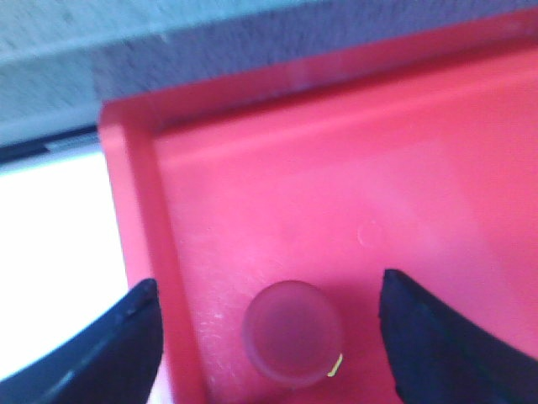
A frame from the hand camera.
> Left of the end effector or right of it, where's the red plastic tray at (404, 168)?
Right.
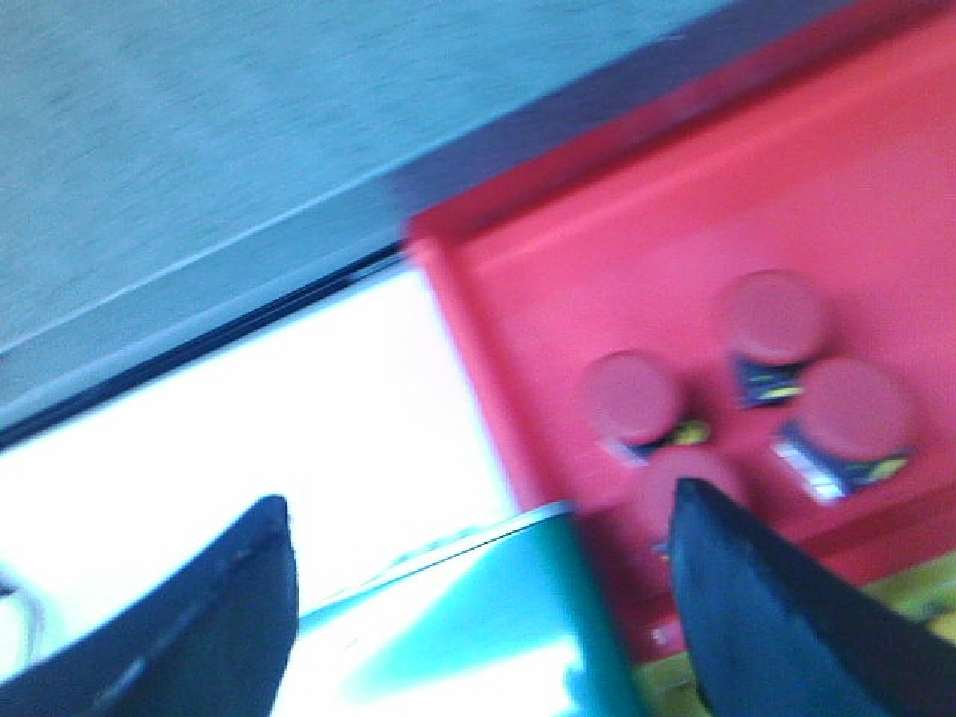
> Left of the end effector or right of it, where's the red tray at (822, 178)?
Right.
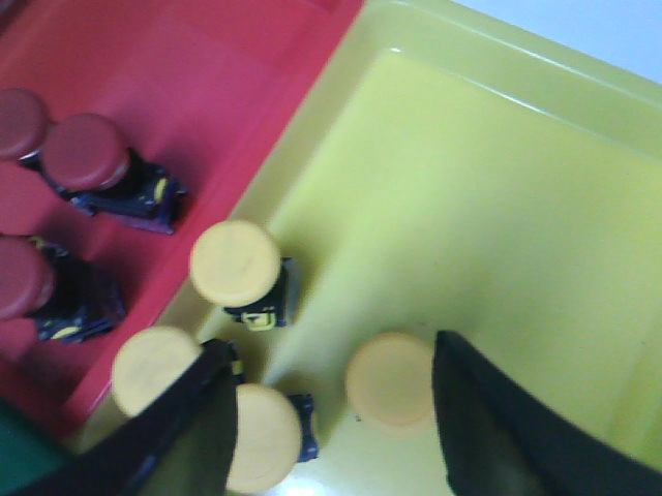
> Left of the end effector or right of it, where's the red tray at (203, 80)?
Left.
